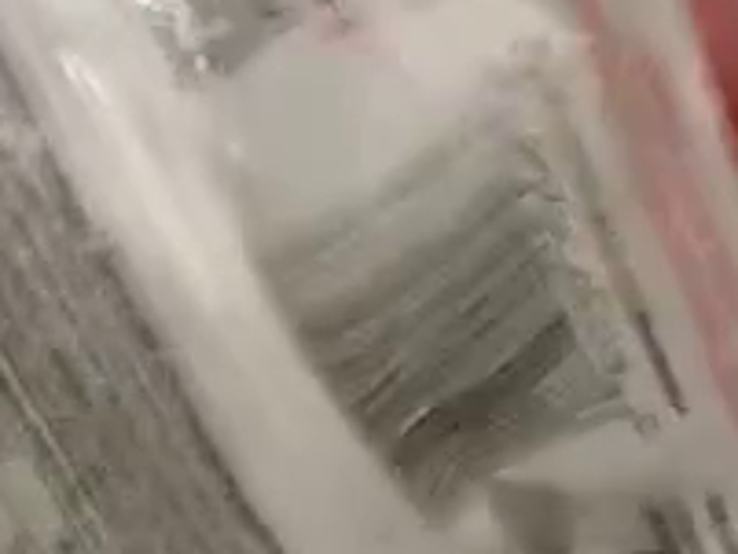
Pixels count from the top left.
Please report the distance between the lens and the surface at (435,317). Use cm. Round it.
10 cm.
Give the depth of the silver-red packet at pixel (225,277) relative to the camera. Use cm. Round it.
10 cm.
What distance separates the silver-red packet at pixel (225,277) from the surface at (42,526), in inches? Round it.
1 in.
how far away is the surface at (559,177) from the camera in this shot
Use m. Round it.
0.10 m.
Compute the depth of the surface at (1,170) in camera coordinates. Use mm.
98 mm.
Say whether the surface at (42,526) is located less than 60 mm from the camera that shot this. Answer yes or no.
No.
